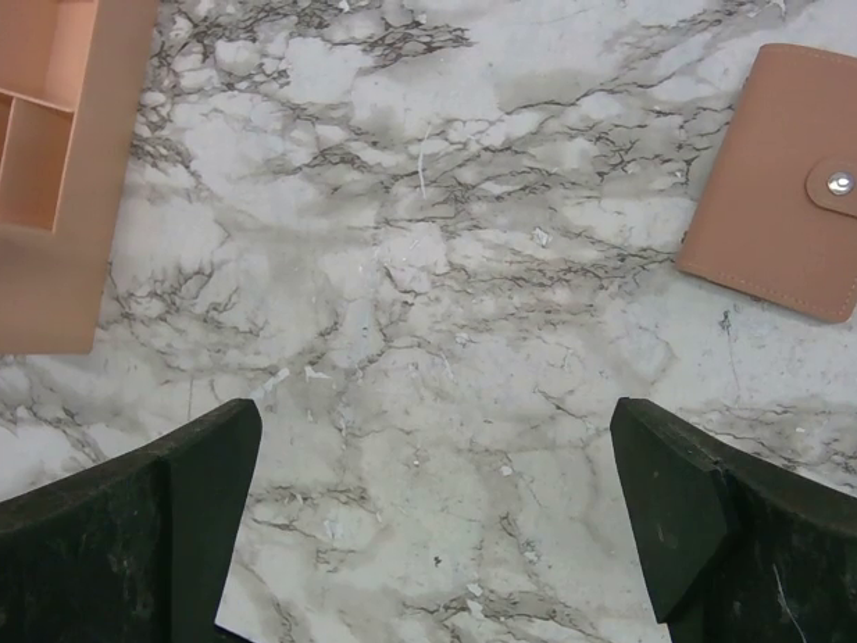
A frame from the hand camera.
**how far is the card holder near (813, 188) off the gripper centerline, left or right in m?**
Right: 0.153 m

**How far must the jaws travel forward to reach the level of the card holder in m?**
0.122 m

